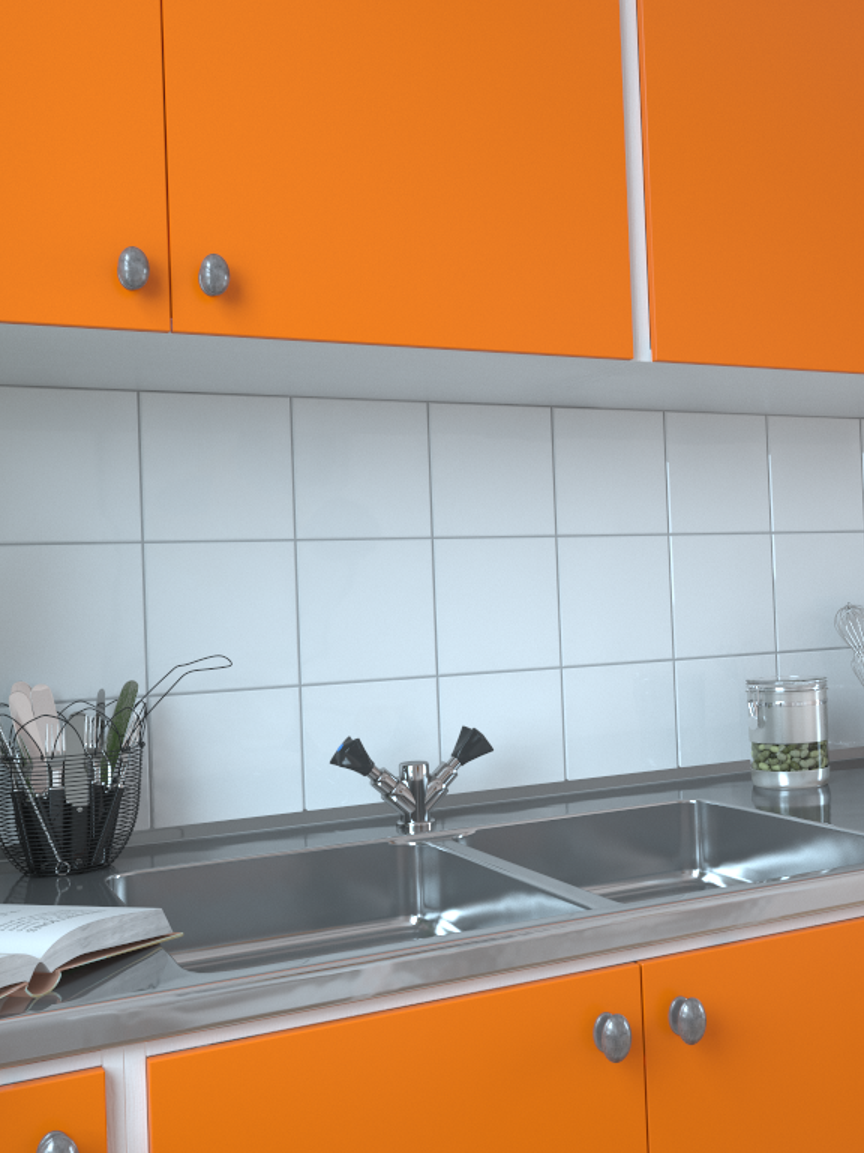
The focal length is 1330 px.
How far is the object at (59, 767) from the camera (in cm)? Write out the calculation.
Edges: (49, 688), (58, 872)
True size ≈ 20.7 cm
Apparent size = √((58 − 49)² + (872 − 688)²) = 184 px
Distance from the camera = focal length × true size ÷ apparent size = 1330 × 20.7 ÷ 184 = 149.6 cm
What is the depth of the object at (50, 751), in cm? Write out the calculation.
Edges: (39, 684), (63, 803)
True size ≈ 13.8 cm
Apparent size = √((63 − 39)² + (803 − 684)²) = 121 px
Distance from the camera = focal length × true size ÷ apparent size = 1330 × 13.8 ÷ 121 = 151.7 cm
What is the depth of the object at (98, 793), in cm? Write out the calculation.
Edges: (96, 705), (103, 855)
True size ≈ 16.9 cm
Apparent size = √((103 − 96)² + (855 − 705)²) = 150 px
Distance from the camera = focal length × true size ÷ apparent size = 1330 × 16.9 ÷ 150 = 149.8 cm
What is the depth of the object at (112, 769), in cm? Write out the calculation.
Edges: (127, 681), (104, 838)
True size ≈ 17.9 cm
Apparent size = √((127 − 104)² + (838 − 681)²) = 159 px
Distance from the camera = focal length × true size ÷ apparent size = 1330 × 17.9 ÷ 159 = 149.7 cm
